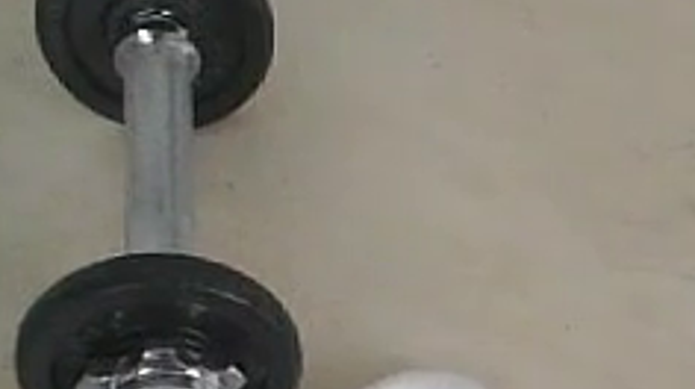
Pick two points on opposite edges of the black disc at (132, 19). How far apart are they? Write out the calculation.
True size ≈ 9.1 cm
Opposite edges: (35, 13), (273, 30)
Size in pixels = √((273 − 35)² + (30 − 13)²) = 239 px
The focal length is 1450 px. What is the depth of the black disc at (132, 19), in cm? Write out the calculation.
Depth = focal length × true size ÷ size in pixels = 1450 × 9.1 ÷ 239 = 55.2 cm
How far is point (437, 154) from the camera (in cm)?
61.4
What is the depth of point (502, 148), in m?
0.615
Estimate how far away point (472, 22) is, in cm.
66.3
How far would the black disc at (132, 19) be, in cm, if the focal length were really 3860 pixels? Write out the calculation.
Depth = focal length × true size ÷ size in pixels = 3860 × 9.1 ÷ 239 = 147.0 cm
